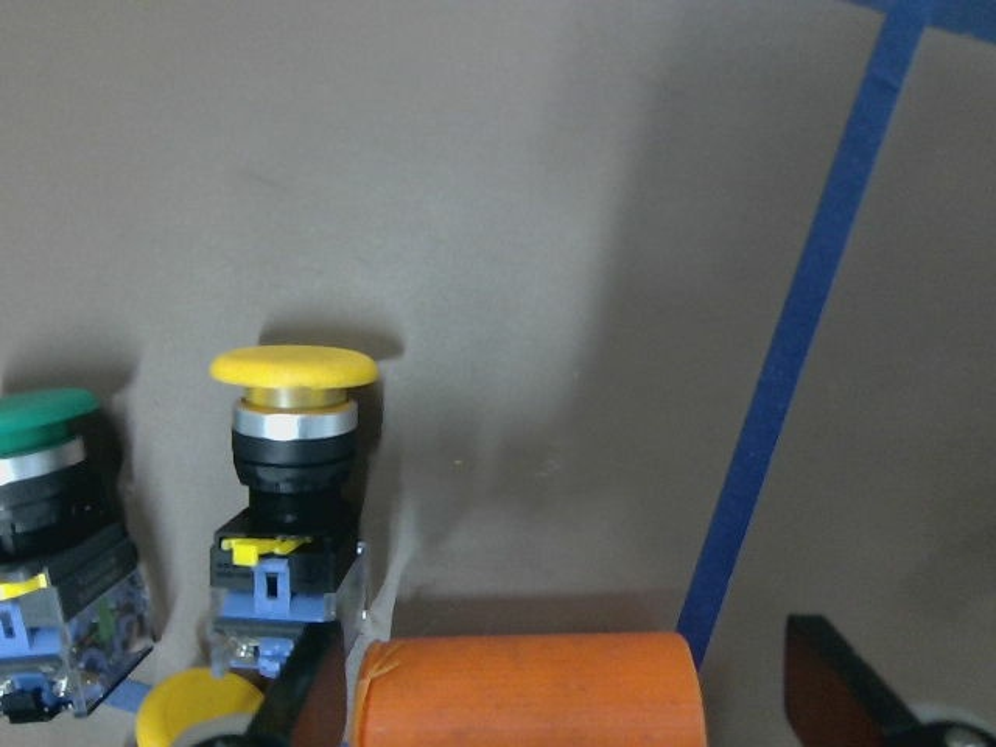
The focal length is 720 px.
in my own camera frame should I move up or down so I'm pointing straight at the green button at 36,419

up

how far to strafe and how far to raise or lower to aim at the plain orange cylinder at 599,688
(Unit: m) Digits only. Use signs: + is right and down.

(0.011, 0.018)

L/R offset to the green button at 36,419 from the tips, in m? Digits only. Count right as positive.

-0.122

